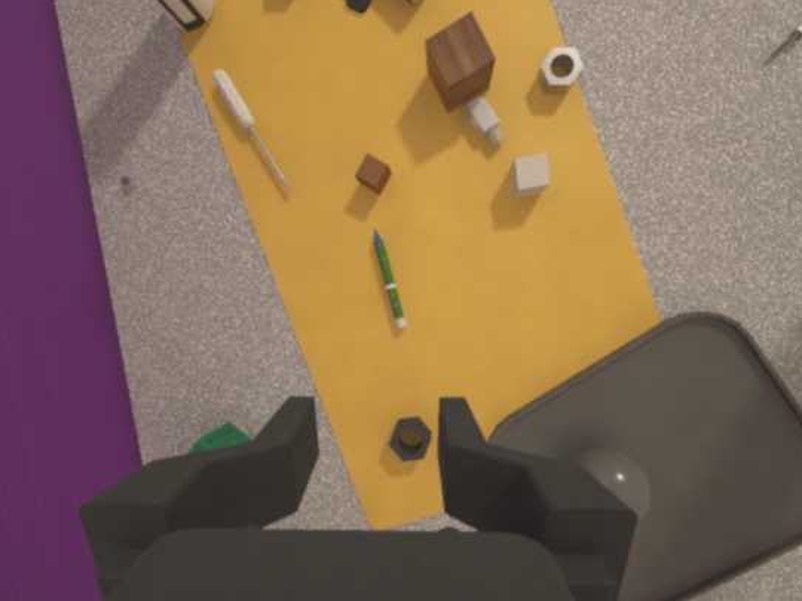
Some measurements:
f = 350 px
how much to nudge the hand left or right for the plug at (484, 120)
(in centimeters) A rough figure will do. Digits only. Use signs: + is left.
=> -8
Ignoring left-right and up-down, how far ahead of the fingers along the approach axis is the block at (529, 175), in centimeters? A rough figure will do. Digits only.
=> 25
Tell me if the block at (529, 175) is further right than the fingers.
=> Yes.
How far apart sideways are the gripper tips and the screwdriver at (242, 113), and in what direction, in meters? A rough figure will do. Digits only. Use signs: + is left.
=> 0.16
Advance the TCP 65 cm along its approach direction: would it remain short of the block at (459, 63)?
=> No.
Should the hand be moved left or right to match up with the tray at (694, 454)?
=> right
